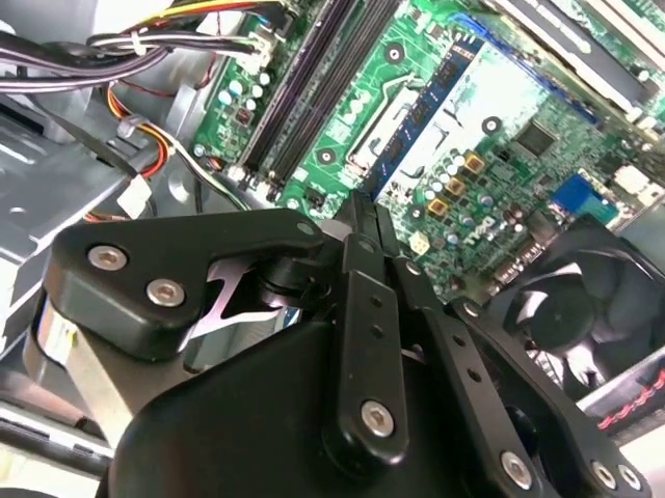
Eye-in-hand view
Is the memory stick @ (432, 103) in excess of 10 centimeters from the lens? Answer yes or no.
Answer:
yes
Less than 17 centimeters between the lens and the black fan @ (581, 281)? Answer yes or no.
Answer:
no
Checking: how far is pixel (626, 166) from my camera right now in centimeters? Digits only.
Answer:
24.4
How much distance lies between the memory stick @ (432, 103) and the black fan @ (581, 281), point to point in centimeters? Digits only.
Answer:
12.7
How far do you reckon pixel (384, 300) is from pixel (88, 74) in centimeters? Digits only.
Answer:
18.6
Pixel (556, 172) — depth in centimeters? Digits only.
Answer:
27.2
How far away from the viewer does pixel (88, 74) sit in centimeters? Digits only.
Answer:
19.3
